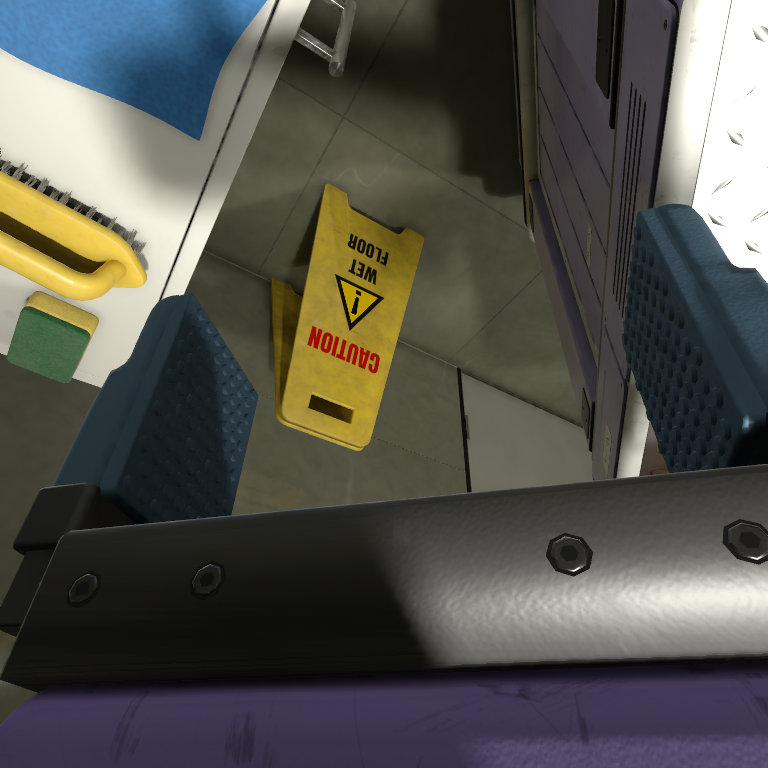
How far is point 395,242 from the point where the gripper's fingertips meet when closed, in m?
1.337

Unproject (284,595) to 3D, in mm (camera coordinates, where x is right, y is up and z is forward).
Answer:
(-12, -25, 65)

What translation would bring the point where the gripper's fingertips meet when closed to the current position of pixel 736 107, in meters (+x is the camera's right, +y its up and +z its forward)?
(0.193, 0.141, 0.182)

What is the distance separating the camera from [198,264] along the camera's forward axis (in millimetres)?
1498

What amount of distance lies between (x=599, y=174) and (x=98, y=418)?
64.0 cm

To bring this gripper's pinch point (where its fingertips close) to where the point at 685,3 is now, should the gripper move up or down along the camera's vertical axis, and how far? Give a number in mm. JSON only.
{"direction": "up", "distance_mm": 182}

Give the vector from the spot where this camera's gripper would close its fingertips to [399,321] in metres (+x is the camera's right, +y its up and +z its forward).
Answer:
(0.030, 0.136, 1.207)

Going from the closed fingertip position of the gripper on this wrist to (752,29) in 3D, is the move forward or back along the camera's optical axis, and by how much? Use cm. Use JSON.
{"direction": "forward", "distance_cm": 15.3}

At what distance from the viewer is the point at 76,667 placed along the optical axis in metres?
0.065

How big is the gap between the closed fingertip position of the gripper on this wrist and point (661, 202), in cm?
31.3

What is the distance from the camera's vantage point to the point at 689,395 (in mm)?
91

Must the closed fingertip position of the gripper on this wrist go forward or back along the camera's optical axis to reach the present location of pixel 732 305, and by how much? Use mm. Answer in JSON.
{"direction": "back", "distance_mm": 45}

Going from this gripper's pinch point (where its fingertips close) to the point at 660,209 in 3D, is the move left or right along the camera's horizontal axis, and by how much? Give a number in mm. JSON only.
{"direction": "right", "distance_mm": 45}

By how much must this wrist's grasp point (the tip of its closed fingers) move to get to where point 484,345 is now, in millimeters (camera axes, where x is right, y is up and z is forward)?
(319, 110, 1660)

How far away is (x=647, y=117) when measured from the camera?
363 mm

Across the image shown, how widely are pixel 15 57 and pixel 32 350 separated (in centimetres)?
29.0

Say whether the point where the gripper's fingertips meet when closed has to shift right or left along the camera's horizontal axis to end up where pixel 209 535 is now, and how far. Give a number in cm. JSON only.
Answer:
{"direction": "left", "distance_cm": 3.0}

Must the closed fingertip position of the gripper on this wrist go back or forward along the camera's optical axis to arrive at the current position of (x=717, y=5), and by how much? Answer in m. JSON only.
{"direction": "forward", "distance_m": 0.147}

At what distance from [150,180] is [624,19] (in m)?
0.390

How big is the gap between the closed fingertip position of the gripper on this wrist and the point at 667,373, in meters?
0.055
